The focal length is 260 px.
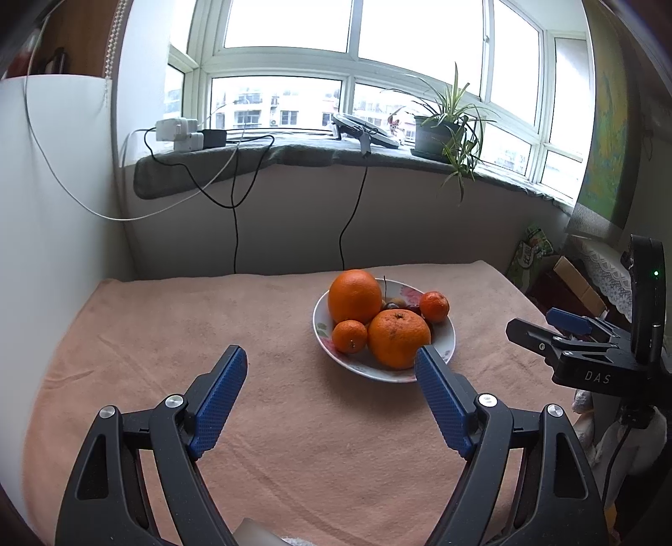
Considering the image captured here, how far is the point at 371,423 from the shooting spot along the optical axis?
8.64 inches

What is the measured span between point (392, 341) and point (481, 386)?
0.14 metres

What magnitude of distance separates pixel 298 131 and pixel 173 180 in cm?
87.2

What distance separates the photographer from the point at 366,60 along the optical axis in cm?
92.3

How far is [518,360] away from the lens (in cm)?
28.5

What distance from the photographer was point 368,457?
0.619ft

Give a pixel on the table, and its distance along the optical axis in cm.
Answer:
(496,273), 49.4 cm

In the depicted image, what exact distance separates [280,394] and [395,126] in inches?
49.78

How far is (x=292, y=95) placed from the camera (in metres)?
1.00

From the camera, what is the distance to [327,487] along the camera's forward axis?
0.534ft

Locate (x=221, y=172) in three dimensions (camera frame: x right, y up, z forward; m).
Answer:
(-0.206, 0.202, 0.428)

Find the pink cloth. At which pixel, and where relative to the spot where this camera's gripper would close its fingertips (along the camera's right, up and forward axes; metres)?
(168, 336), offset (-0.210, -0.039, 0.150)

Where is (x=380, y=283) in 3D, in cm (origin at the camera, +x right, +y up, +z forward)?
(7.2, -0.6, 37.4)

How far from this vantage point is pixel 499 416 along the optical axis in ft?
0.20

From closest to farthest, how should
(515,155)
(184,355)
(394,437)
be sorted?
(394,437) < (184,355) < (515,155)

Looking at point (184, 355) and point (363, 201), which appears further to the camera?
point (363, 201)

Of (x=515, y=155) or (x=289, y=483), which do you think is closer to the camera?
(x=289, y=483)

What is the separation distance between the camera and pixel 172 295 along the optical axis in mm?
346

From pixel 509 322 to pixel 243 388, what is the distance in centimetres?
25.5
